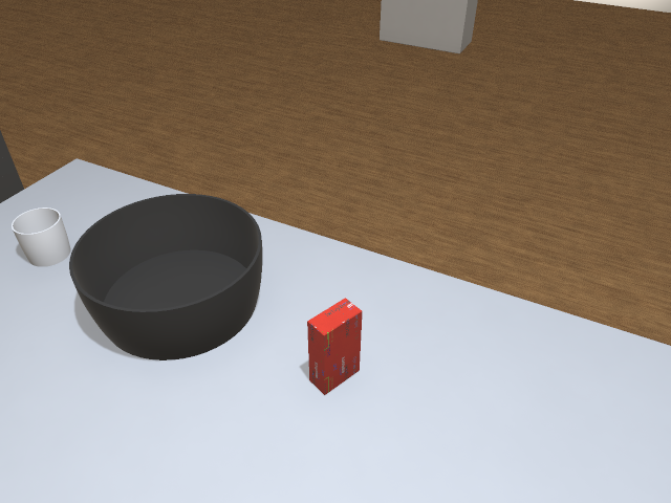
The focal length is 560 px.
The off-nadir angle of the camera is 51°.
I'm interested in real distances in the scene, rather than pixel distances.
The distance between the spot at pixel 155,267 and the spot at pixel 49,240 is 4.7 inches.
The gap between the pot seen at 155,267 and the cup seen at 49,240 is 2.8 inches.
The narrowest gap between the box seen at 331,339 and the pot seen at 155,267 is 3.3 inches.
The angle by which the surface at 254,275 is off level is 86°.
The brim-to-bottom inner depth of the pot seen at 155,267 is 2.8 inches.
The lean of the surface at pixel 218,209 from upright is 2°.
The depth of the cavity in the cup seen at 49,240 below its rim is 1.7 inches.
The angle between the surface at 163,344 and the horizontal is 81°.
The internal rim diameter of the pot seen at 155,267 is 7.0 inches.
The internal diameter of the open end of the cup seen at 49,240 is 1.9 inches.
